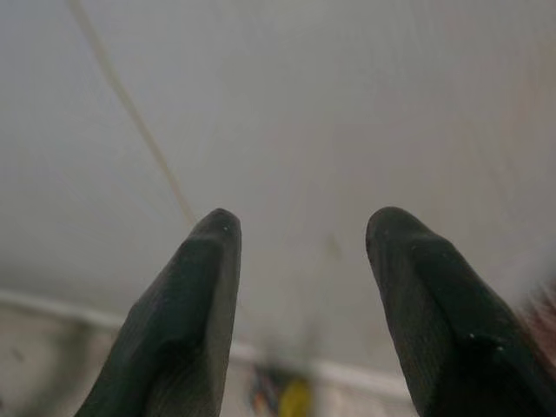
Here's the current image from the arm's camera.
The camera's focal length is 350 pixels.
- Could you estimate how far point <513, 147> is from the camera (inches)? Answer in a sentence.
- In camera coordinates, point <513, 147> has a depth of 7.6 inches.
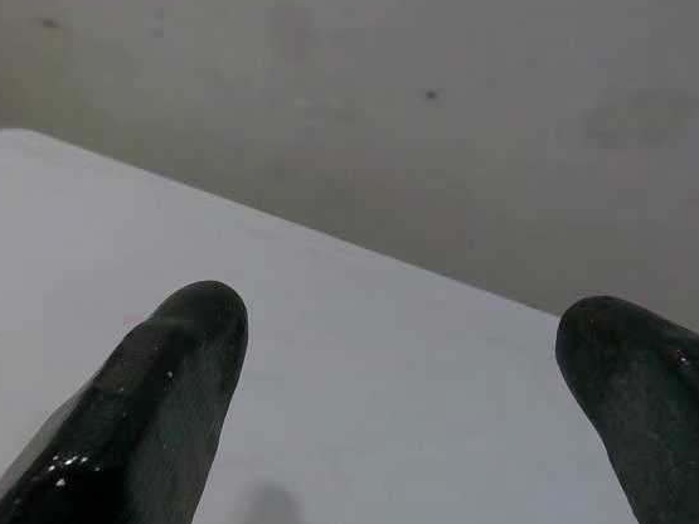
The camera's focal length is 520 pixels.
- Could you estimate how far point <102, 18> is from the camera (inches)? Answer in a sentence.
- In camera coordinates, point <102, 18> has a depth of 33.2 inches.
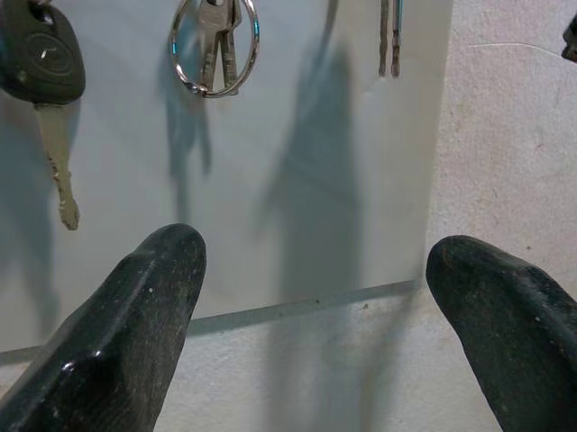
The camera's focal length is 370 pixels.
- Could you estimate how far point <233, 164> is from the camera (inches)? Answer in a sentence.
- In camera coordinates, point <233, 164> has a depth of 7.1 inches.
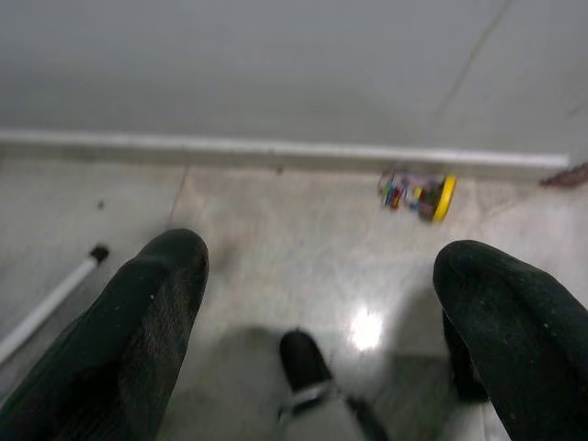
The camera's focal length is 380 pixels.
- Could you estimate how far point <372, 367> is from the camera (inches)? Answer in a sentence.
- In camera coordinates, point <372, 367> has a depth of 25.9 inches.
